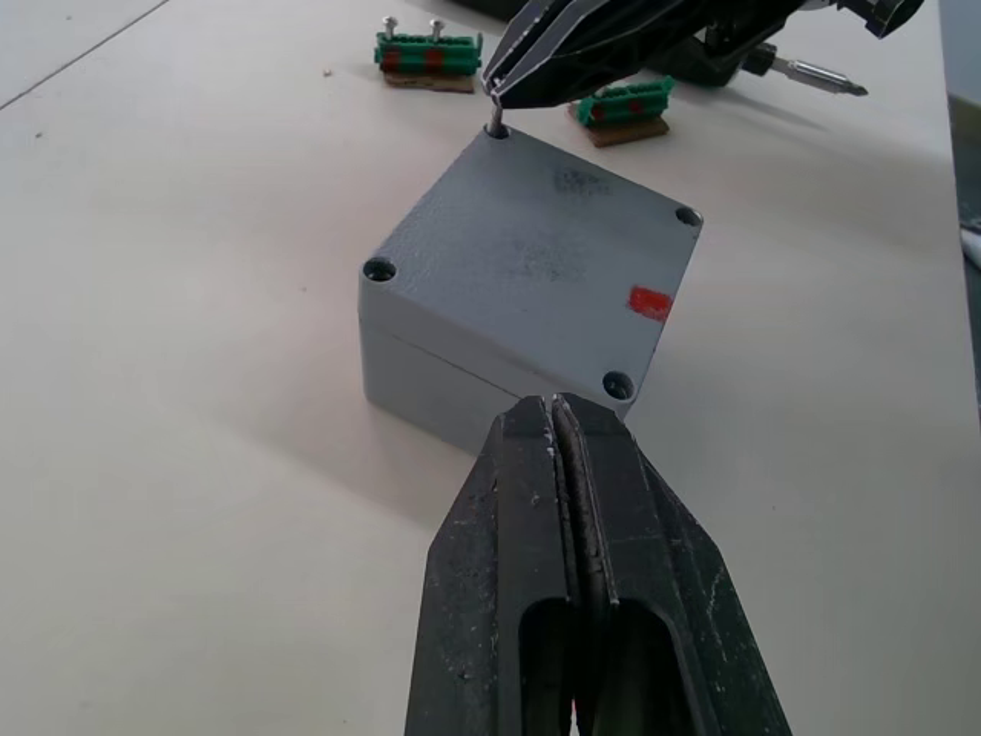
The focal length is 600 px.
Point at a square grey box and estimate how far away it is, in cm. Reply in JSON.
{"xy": [526, 279], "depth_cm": 13.5}
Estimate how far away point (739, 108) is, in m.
0.29
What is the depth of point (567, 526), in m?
0.07
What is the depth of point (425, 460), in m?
0.16
